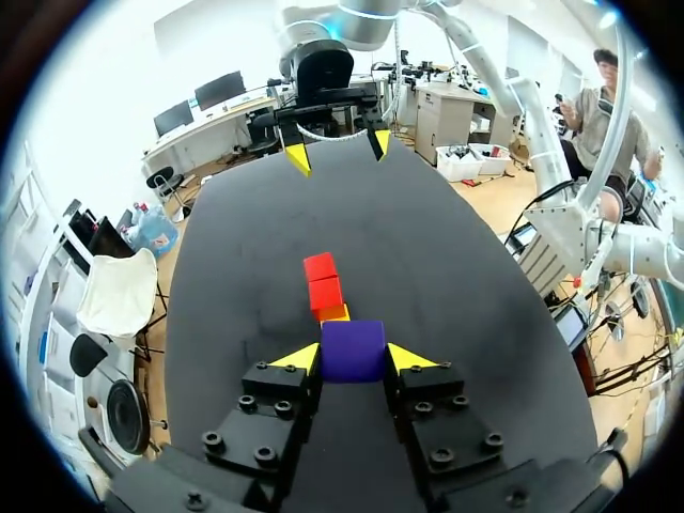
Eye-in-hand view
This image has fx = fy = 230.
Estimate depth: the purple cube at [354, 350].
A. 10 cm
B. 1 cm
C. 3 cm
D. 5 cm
A. 10 cm

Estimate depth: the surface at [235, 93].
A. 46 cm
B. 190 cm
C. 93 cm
B. 190 cm

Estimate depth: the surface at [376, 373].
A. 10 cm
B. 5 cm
A. 10 cm

